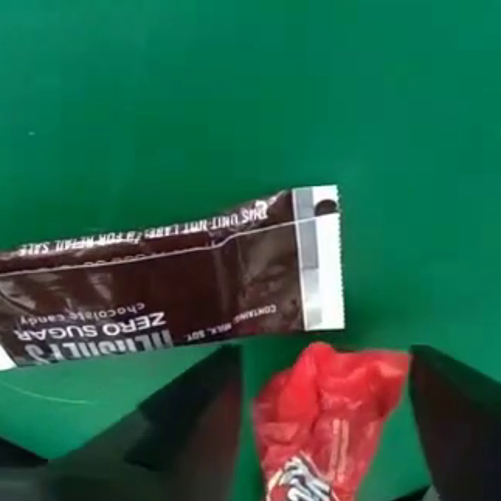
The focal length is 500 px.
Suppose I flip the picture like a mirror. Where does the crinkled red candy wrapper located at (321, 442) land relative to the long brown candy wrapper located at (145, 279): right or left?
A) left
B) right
A) left
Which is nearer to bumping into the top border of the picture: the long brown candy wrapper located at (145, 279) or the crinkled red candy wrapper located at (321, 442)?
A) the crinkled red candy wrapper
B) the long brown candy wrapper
B) the long brown candy wrapper
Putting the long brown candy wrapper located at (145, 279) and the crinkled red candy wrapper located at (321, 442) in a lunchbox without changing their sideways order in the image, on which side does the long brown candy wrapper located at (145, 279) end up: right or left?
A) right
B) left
B) left
